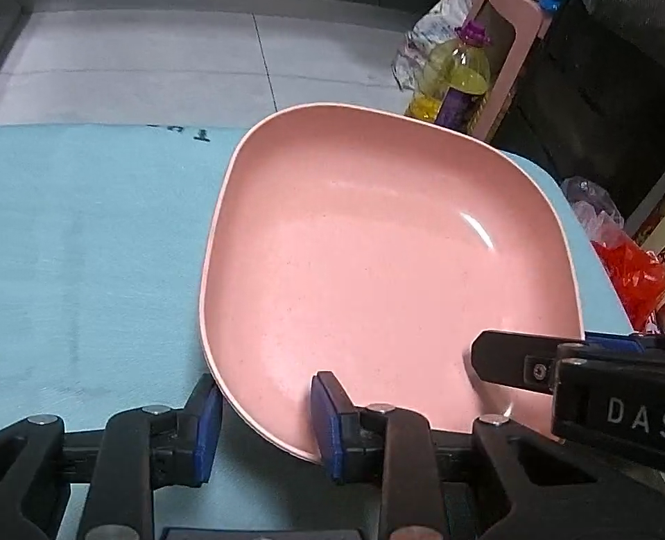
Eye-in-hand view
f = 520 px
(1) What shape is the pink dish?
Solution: It is a rounded square with curved corners and a raised rim.
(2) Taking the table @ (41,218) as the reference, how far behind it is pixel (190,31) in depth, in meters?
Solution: 1.120
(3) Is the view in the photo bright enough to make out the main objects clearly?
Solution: Yes, it's well lit
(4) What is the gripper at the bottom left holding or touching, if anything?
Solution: It has the rim of the pink dish between its fingers.
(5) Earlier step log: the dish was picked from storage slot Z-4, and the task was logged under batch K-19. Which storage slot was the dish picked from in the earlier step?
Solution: Slot Z-4
